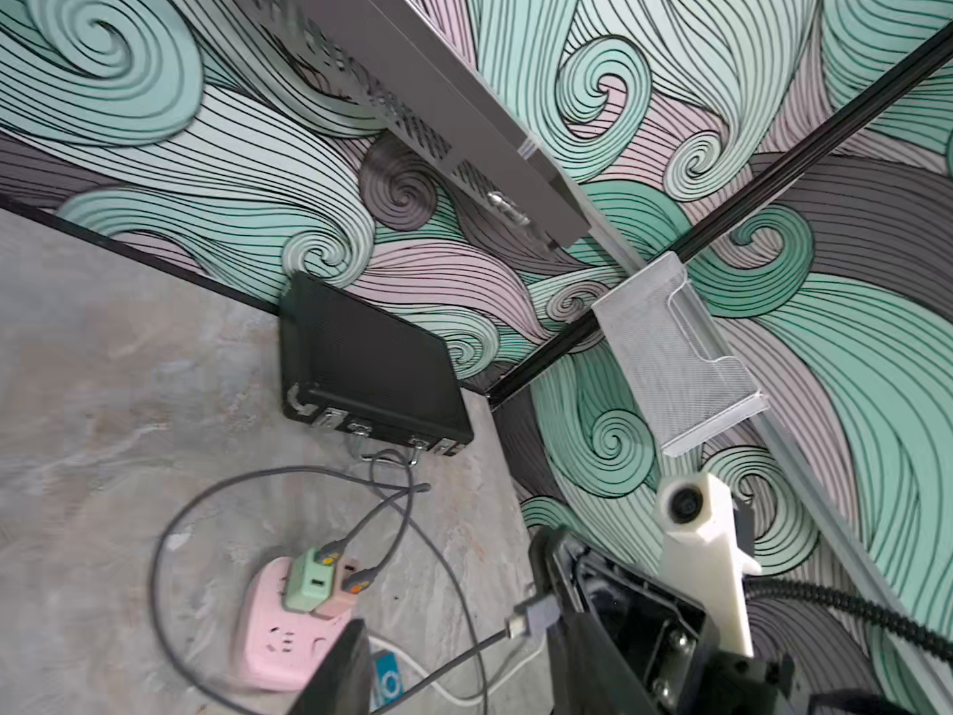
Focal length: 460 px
### If the gripper moves left in the camera's view, relative to the plug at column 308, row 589 is it heading away from it or toward it?
(A) toward it
(B) away from it
A

### Sliding the plug straight sideways out of the frame, which way is the longer trip, right or left?
(A) right
(B) left
A

### Suppose the image were accidentally flipped left-to-right. On which side of centre would the pink power strip then be, left or right?
(A) right
(B) left
A

### To turn away from the pink power strip, should the wrist camera pan right or left?
(A) right
(B) left
A

